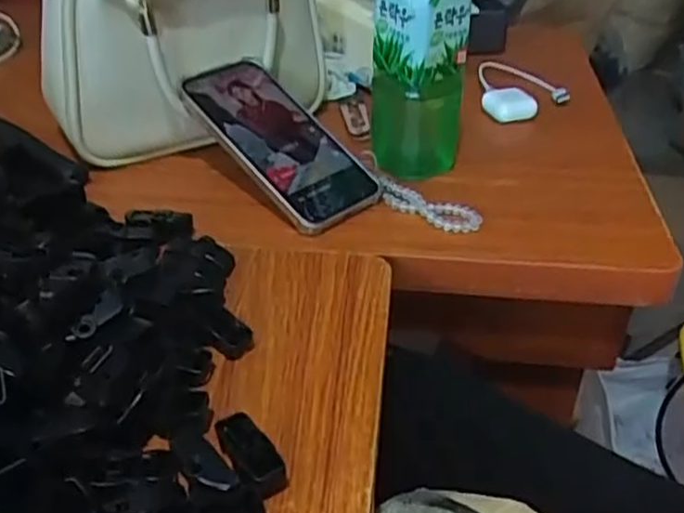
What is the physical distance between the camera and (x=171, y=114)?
566mm

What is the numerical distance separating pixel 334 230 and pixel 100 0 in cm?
23.5

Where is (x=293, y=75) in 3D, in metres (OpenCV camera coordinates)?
(-0.043, -0.162, 0.649)

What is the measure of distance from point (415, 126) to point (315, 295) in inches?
7.70

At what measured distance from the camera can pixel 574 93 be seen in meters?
0.691

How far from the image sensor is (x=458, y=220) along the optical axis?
529 mm

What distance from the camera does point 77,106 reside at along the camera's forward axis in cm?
57.0

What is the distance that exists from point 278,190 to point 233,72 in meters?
0.124

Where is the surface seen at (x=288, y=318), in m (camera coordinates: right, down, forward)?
(-0.033, 0.038, 0.445)

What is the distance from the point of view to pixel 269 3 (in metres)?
0.581

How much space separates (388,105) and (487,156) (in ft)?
0.347

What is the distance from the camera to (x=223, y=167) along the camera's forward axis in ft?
1.913

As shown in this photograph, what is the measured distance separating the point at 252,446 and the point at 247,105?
309 mm

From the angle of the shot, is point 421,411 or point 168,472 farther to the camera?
point 421,411

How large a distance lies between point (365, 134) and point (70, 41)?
24.6 cm

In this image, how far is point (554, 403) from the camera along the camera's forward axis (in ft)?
2.024

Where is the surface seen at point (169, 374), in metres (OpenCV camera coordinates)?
(-0.091, 0.062, 0.383)

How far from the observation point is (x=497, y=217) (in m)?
0.541

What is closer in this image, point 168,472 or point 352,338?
point 168,472

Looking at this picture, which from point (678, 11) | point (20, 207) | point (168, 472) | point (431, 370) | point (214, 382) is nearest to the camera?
point (168, 472)

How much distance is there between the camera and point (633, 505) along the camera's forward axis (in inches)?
18.27

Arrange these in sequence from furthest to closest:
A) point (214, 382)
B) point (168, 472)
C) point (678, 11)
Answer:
point (678, 11) → point (214, 382) → point (168, 472)

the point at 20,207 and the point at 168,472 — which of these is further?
the point at 20,207
